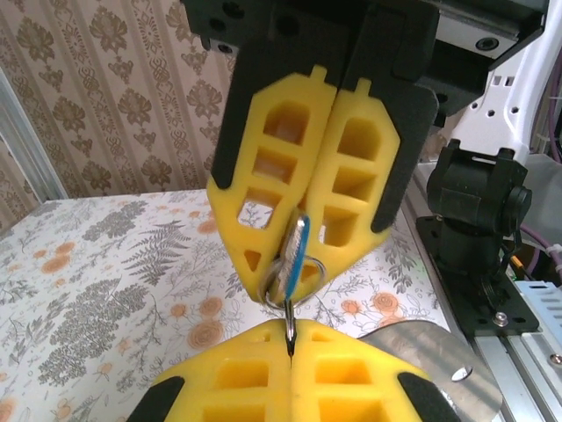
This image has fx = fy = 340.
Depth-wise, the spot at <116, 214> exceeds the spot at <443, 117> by 50cm.
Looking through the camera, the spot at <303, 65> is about 8cm away.
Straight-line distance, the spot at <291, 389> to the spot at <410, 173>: 6cm.
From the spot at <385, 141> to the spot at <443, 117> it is 5cm.
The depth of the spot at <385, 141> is 9cm.
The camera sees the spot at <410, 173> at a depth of 9cm.
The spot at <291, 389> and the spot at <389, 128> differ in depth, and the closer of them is the spot at <291, 389>.
